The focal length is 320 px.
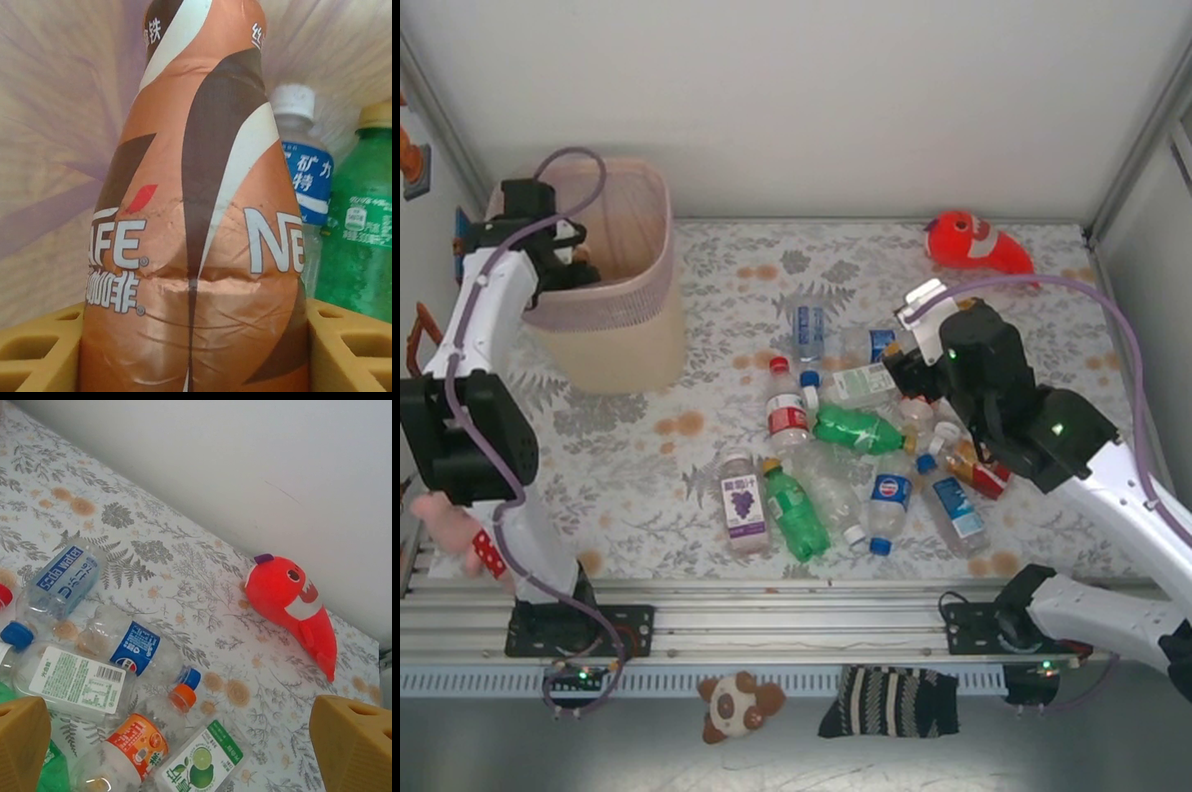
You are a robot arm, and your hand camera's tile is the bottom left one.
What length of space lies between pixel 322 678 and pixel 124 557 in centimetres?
38.8

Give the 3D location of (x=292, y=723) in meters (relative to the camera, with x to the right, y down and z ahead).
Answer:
(0.142, 0.188, 0.480)

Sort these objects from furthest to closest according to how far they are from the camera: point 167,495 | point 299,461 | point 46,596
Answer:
point 167,495, point 299,461, point 46,596

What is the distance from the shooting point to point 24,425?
57.6 centimetres

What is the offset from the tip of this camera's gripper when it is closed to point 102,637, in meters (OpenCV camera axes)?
(-0.103, 0.014, 0.272)

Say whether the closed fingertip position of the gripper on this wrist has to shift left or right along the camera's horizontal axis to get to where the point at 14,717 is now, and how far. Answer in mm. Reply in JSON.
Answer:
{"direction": "left", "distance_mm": 39}

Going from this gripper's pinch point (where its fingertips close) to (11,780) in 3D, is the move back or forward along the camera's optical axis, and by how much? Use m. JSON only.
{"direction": "back", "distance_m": 0.021}

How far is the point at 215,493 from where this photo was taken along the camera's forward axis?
63.3cm

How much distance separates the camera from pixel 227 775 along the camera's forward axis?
1.168ft

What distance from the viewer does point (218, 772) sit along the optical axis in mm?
354

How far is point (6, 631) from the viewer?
341mm

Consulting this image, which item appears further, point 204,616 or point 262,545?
point 262,545

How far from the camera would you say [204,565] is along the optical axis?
0.579m

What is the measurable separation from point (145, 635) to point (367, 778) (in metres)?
0.332

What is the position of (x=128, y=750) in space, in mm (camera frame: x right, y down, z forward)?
(-66, 151, 309)

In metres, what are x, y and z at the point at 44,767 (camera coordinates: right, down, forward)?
(-0.133, 0.150, 0.272)

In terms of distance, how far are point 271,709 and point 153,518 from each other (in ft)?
1.238

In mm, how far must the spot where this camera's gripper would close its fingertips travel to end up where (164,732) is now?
321

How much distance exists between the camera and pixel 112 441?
63.0 centimetres

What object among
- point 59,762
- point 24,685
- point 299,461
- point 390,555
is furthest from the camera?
point 390,555

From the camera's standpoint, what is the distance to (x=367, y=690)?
0.584 m

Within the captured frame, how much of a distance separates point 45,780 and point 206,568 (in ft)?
1.309

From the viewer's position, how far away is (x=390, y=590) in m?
0.652

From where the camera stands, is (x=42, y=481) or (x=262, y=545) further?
(x=262, y=545)

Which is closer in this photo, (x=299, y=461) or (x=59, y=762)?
(x=59, y=762)

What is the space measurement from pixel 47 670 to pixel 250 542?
0.481m

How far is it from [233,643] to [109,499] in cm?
33.2
